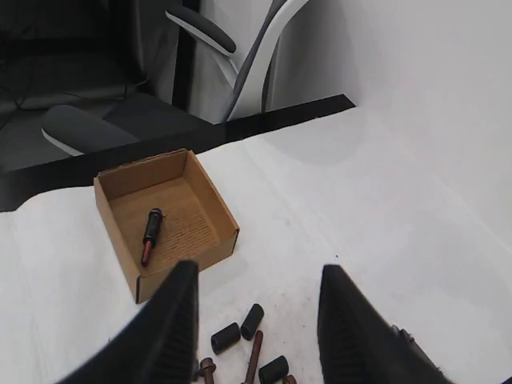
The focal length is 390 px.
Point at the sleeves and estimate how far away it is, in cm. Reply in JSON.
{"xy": [226, 338], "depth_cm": 37.8}
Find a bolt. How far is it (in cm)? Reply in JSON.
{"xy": [254, 358], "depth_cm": 37.1}
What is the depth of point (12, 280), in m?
0.390
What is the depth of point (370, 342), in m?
0.079
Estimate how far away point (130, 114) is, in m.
1.049
